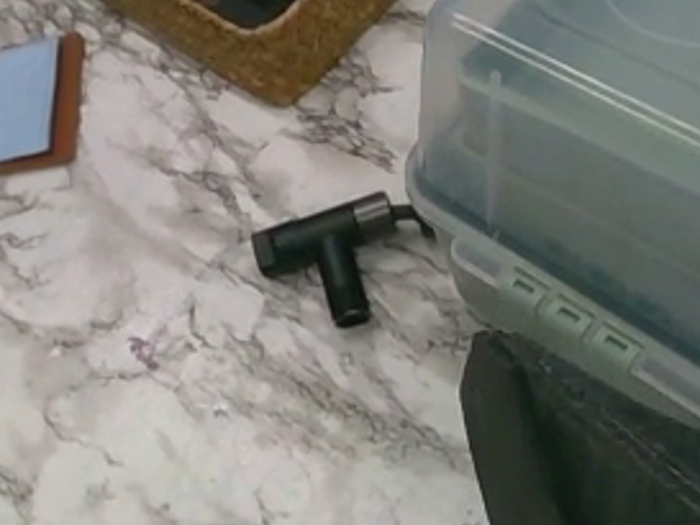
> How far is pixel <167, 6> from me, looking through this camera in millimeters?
587
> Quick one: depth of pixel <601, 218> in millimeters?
350
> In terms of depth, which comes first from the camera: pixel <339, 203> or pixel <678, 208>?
pixel <678, 208>
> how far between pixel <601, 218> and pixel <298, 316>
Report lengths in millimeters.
217
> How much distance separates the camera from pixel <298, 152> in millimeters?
582
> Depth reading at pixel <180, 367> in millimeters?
527
